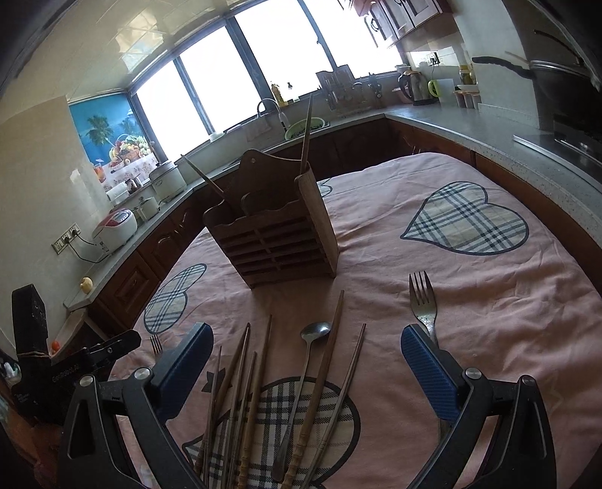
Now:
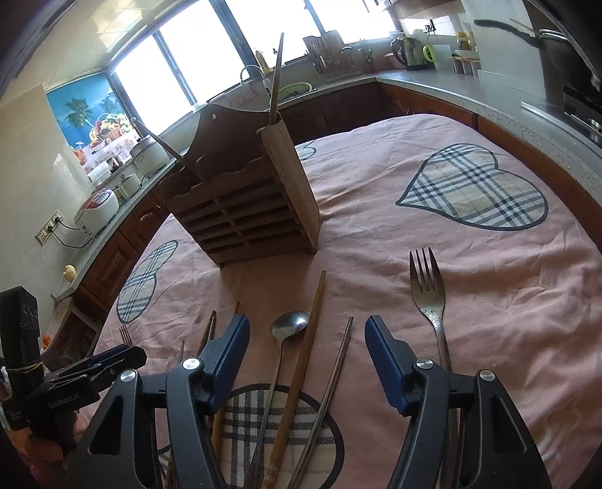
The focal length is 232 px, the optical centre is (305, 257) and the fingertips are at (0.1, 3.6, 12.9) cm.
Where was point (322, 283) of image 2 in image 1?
[341, 300]
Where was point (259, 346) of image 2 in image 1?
[288, 348]
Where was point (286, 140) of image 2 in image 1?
[314, 185]
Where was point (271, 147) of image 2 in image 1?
[304, 192]
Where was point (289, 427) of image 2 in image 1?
[315, 410]
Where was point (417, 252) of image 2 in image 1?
[415, 275]
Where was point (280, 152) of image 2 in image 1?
[311, 196]
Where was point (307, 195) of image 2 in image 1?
[329, 230]
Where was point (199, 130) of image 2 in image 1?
[240, 171]
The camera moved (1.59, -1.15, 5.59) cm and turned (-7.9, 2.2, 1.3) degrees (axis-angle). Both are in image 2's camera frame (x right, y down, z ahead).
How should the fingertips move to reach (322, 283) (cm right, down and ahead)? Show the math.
Same point in image 1: (341, 300)
Lens distortion: small
With the camera's turn undone = (341, 300) rotated by (7.9, -2.2, -1.3) degrees = (332, 267)
Disparity in y = 267 - 283 = -16 px
Pixels from centre = 267 - 257 = 10 px
Depth = (focal length * move down - pixels from centre * move ahead) / disparity = (232 * (-1.15) - 10 * 5.59) / (-16) = (-266.8 - 55.9) / (-16) = -322.7 / (-16) = 20.2 cm
Right of the camera = (x - centre x) * depth / focal length = (322 - 305) * 20.2 / 232 = 1.5 cm
Down from the camera = (y - centre y) * depth / focal length = (283 - 257) * 20.2 / 232 = 2.3 cm
Offset = (right, down, depth) - fingertips = (1.5, 2.3, 20.2) - (0.1, 3.6, 12.9) = (1.4, -1.3, 7.3) cm
Would the fingertips close on that exact spot? no
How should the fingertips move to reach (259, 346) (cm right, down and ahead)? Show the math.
Same point in image 1: (288, 348)
Lens distortion: small
With the camera's turn undone = (288, 348) rotated by (7.9, -2.2, -1.3) degrees = (282, 313)
Disparity in y = 313 - 346 = -33 px
Pixels from centre = 313 - 257 = 56 px
Depth = (focal length * move down - pixels from centre * move ahead) / disparity = (232 * (-1.15) - 56 * 5.59) / (-33) = (-266.8 - 313.04) / (-33) = -579.84 / (-33) = 17.6 cm
Right of the camera ≈ -3.8 cm
Down from the camera ≈ 7.2 cm
Offset = (right, down, depth) - fingertips = (-3.8, 7.2, 17.6) - (0.1, 3.6, 12.9) = (-3.9, 3.6, 4.7) cm
Would the fingertips close on that exact spot? no
